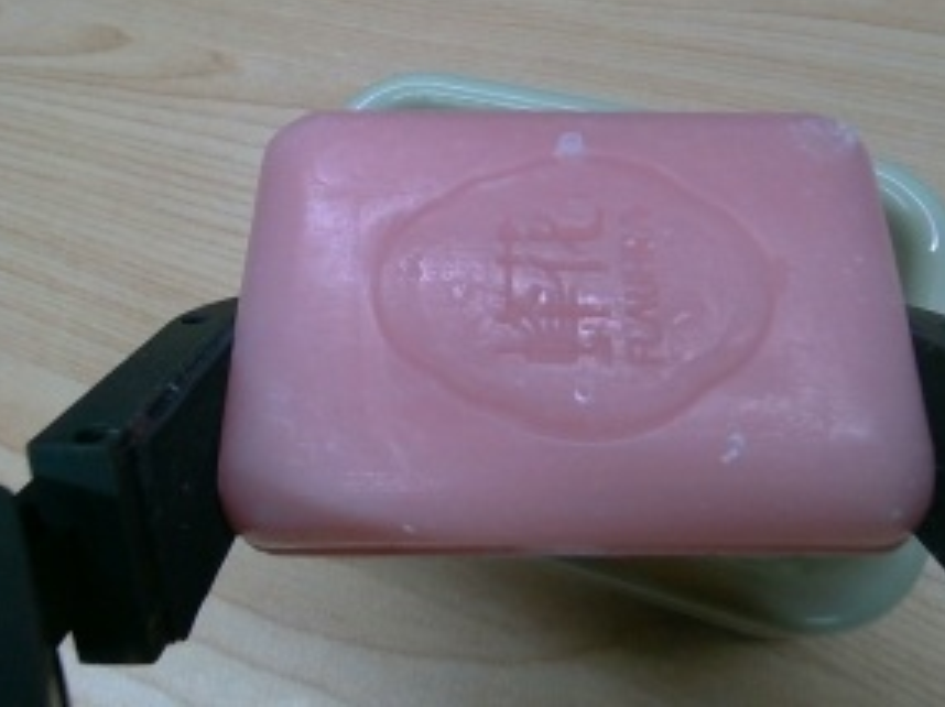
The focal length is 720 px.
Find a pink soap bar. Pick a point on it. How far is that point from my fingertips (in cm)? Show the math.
Where the fingertips would meet: at (557, 352), depth ~ 11.2 cm
Pink soap bar: at (573, 341), depth ~ 7.1 cm
Ahead = object depth - fingertip depth = 7.1 - 11.2 = -4.1 cm
Right of the fingertips ~ -0.2 cm
Down from the fingertips ~ -0.3 cm
Distance = sqrt(ahead**2 + right**2 + down**2) = sqrt((-4.1)**2 + (-0.2)**2 + (-0.3)**2) = 4.1 cm
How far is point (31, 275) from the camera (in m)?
0.181
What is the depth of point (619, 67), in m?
0.185
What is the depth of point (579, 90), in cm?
18.3
